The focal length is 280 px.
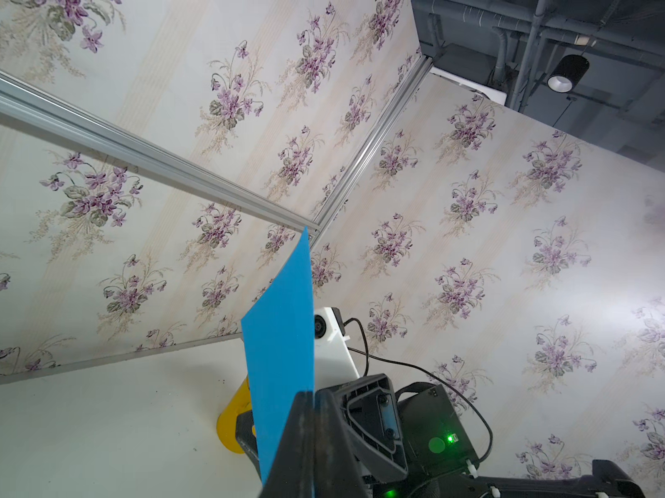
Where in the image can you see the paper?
[280, 344]

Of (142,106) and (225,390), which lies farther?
(225,390)

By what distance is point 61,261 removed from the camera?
402 mm

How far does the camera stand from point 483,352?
72.4 centimetres

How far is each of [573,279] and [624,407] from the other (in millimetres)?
258

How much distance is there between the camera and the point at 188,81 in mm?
411

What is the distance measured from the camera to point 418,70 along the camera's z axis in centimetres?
84.6

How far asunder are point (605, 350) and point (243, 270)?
0.862 metres

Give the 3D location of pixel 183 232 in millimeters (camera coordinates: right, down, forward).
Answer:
(-303, -31, 547)

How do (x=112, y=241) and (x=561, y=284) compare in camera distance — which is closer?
(x=112, y=241)

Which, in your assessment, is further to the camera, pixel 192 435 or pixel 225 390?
pixel 225 390

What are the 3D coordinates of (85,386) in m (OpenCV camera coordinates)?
(-0.425, 0.222, 0.457)

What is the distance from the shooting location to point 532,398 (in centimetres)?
67.9

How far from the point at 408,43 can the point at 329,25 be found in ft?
1.065

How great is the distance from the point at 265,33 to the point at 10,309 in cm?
55.9

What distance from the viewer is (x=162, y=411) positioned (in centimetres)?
51.2

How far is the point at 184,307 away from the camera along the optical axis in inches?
25.95

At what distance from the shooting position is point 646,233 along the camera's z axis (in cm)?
65.4
